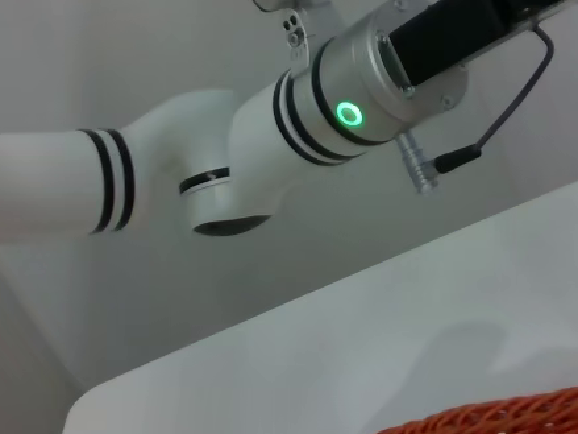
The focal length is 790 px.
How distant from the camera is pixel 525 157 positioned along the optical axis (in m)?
0.95

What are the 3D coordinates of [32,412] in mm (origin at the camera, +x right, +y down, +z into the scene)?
(-345, 262, 1108)

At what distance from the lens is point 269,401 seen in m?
0.65

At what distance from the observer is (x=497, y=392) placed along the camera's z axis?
547 mm

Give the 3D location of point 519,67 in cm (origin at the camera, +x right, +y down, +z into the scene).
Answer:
(25.0, -16.2, 85.6)

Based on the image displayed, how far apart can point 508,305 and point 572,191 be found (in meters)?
0.17

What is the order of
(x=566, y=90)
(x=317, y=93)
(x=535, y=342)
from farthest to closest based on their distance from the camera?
(x=566, y=90), (x=535, y=342), (x=317, y=93)

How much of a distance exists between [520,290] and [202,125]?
317mm

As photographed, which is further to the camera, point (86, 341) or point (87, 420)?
point (86, 341)

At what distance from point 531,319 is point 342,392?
0.15m

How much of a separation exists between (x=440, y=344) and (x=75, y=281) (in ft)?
1.82

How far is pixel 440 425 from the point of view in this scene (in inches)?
15.81

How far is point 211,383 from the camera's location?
0.71 meters

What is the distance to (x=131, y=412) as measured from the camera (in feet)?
2.39

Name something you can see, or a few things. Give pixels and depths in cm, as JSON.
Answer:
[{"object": "table", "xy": [292, 383], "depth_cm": 65.9}]

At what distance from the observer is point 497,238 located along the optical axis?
0.71m

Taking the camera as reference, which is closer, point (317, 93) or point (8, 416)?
point (317, 93)

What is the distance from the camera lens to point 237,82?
887 millimetres
